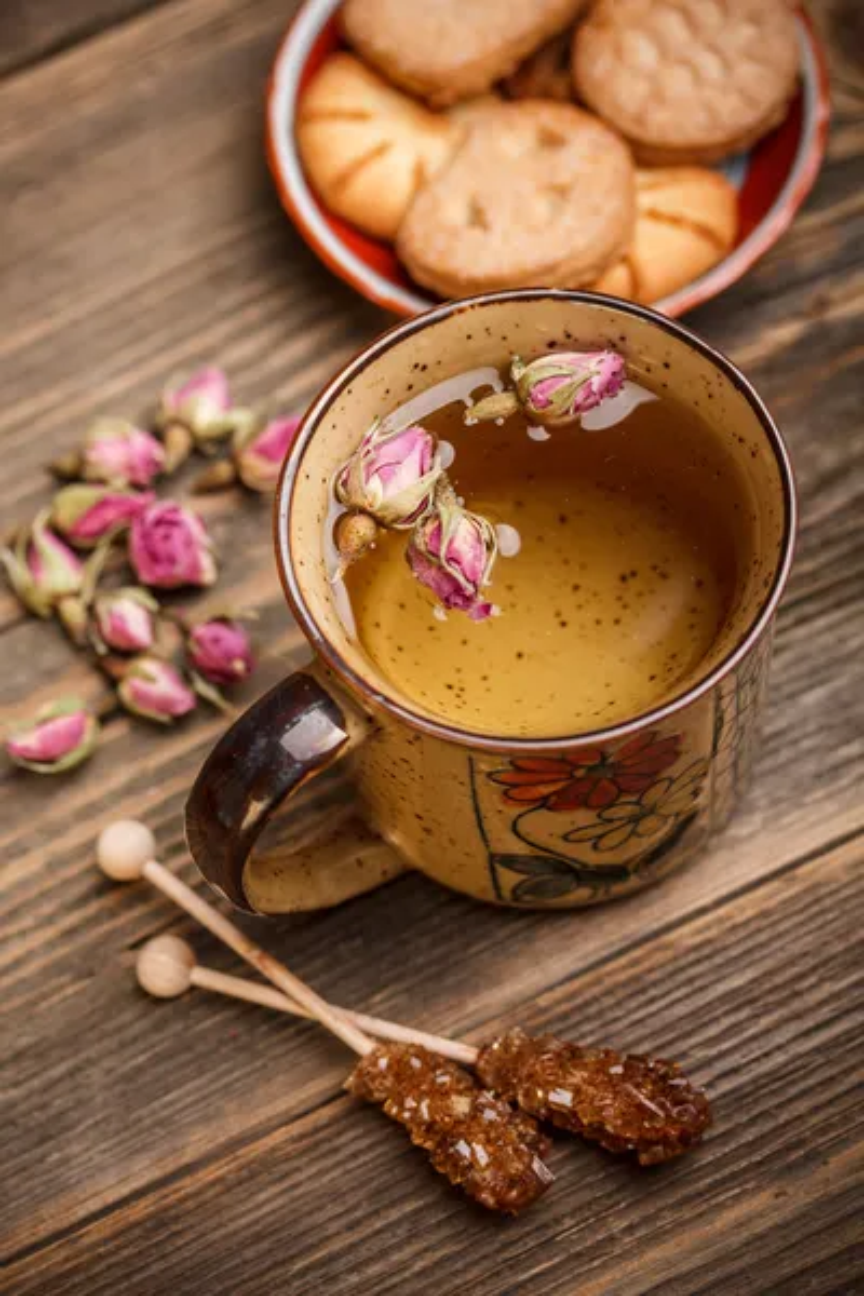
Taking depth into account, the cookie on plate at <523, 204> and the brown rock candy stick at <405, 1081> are 17 cm apart.
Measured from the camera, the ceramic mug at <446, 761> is 39 cm away.
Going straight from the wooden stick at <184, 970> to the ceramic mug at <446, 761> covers 9 cm.
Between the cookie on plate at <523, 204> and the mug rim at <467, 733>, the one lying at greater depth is the cookie on plate.
